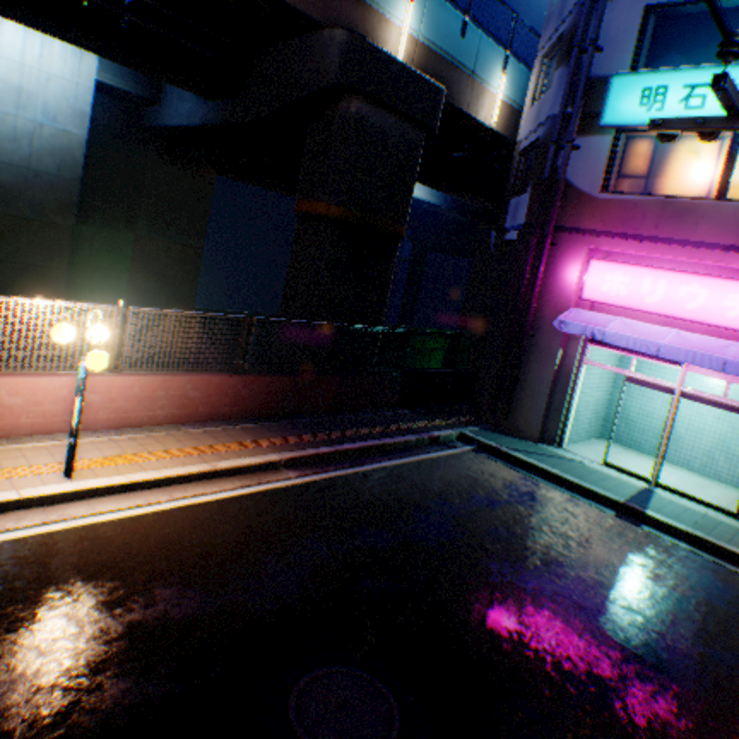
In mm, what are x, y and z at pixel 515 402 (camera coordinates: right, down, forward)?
(4110, 882, 15201)

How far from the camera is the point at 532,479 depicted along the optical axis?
12529mm

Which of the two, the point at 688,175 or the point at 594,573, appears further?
the point at 688,175

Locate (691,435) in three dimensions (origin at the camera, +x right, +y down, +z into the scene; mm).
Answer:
(9036, 1797, 15102)

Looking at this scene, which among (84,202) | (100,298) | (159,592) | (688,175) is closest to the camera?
(159,592)

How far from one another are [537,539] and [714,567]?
11.0 ft

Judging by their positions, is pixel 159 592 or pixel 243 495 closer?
pixel 159 592

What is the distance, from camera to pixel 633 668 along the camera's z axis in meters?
6.71

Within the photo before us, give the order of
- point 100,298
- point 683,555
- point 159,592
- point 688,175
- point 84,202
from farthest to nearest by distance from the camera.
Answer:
point 100,298 → point 84,202 → point 688,175 → point 683,555 → point 159,592

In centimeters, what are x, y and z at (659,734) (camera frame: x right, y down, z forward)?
(296, 369, 576)

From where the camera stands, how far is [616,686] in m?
6.33

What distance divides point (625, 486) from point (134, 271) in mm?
19672

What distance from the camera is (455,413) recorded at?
53.5 ft

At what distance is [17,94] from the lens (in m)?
16.5

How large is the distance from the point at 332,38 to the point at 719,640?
1417cm

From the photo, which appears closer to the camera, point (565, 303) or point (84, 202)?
point (565, 303)

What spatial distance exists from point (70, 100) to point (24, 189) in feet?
10.6

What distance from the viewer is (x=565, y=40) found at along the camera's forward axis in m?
14.2

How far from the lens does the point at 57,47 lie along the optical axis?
16.7m

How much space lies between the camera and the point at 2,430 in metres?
8.81

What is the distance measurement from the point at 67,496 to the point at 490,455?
9.16 m

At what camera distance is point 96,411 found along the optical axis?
9719 mm

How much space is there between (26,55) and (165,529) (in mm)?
16385
